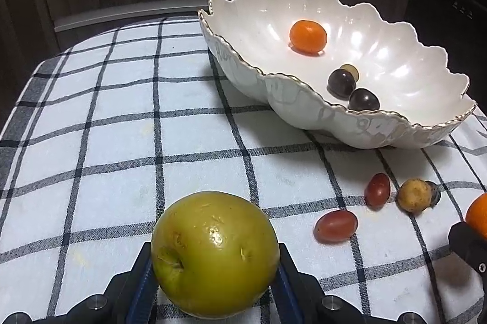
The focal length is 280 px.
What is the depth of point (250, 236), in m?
0.086
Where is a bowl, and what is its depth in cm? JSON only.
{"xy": [424, 101], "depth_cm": 23.3}
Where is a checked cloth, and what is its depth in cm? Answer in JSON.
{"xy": [129, 122], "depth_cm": 22.4}
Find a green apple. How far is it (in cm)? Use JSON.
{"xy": [215, 254], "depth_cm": 8.1}
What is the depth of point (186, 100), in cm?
24.4
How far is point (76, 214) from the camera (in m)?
0.168
